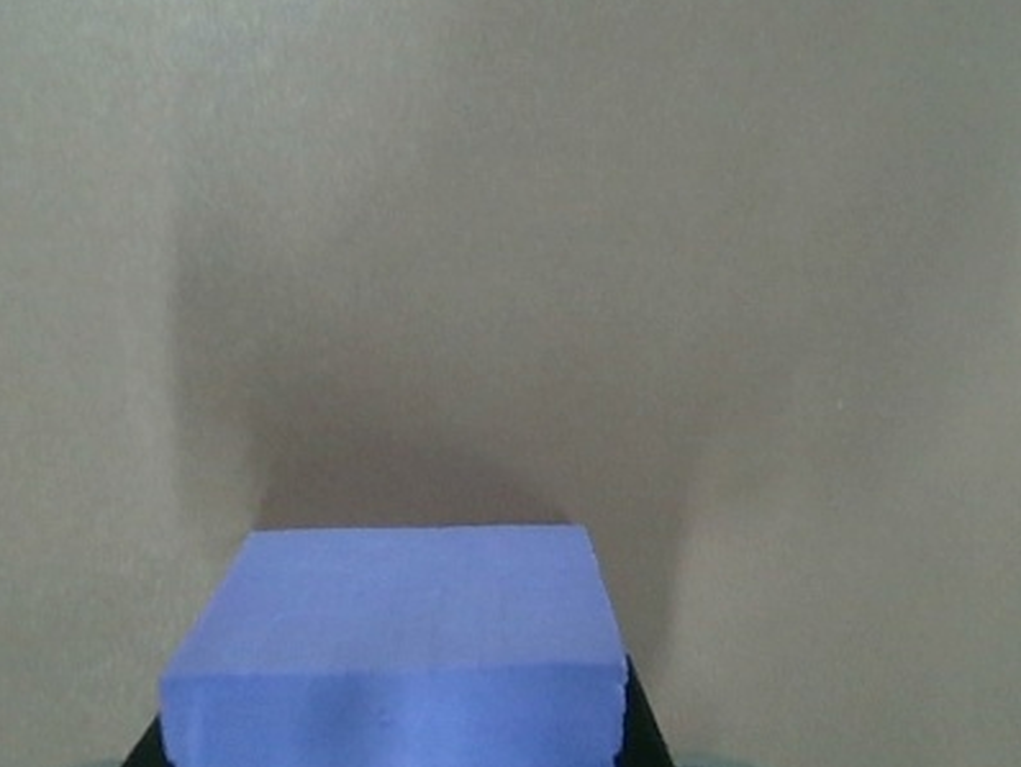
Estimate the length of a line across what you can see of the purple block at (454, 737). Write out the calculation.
Real size ≈ 5.5 cm
Edge pixels: (165, 737), (619, 737)
Size in the image = 619 - 165 = 454 px
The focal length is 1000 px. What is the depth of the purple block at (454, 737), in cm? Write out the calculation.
Distance = focal length · real size / size in the image = 1000 · 5.5 / 454 = 12.1 cm
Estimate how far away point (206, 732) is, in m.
0.12
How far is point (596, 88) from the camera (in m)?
0.17
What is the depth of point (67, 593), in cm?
17.6
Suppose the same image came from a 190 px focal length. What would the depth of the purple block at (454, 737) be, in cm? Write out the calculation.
Distance = focal length · real size / size in the image = 190 · 5.5 / 454 = 2.3 cm
